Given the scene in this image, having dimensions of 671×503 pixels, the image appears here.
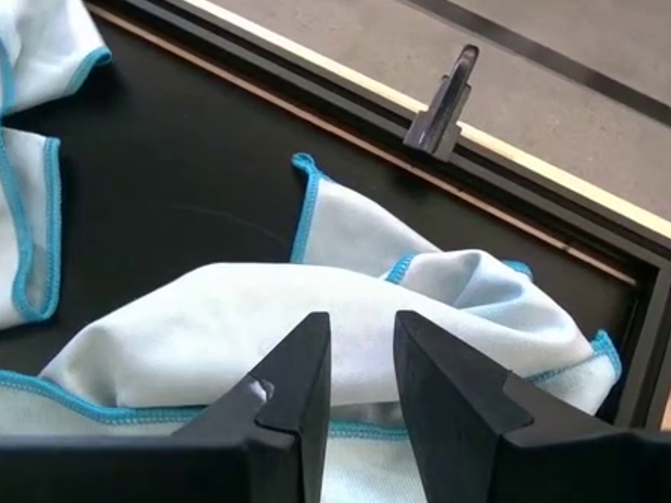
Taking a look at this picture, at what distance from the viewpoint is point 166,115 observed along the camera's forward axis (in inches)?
11.31

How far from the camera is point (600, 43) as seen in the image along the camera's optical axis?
1.481 m

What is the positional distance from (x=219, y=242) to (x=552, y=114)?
4.384ft

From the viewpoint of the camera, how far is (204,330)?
20.6 cm

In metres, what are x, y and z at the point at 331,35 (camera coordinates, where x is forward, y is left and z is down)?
(1.416, 0.012, -0.621)

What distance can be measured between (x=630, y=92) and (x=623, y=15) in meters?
0.306

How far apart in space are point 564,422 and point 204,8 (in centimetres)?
32.2

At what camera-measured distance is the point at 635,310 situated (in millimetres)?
255

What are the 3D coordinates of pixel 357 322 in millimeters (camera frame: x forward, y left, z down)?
(199, -9, 29)

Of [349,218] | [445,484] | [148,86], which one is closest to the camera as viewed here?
[445,484]

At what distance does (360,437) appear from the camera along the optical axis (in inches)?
7.61

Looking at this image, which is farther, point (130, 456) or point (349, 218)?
point (349, 218)

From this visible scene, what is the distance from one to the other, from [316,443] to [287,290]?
0.468 feet

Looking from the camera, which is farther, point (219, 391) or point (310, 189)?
point (310, 189)

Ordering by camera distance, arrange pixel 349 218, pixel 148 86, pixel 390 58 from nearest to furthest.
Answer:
pixel 349 218
pixel 148 86
pixel 390 58

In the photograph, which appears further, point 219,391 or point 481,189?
point 481,189

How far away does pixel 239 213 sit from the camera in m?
0.266

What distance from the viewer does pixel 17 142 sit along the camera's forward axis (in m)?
0.250

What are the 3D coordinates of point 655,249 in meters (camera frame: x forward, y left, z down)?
(0.258, -0.167, -0.001)

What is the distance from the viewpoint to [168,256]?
25.4 centimetres

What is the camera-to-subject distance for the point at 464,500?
0.071 metres

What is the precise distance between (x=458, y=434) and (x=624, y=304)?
0.232 metres
